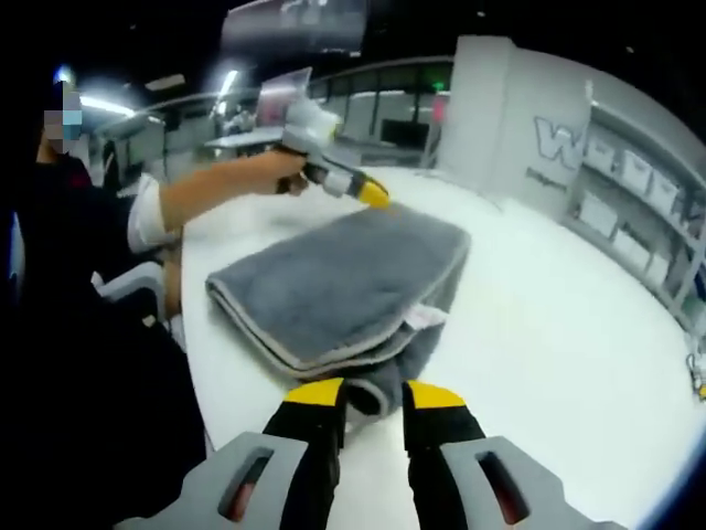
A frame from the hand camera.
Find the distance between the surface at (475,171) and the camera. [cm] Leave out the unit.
230.9
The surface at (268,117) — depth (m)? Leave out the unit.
0.686
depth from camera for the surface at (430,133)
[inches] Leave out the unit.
94.1
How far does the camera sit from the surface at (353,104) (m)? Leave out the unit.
3.816
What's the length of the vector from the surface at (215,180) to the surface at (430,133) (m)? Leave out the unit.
2.844
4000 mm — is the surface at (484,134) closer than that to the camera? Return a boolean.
True
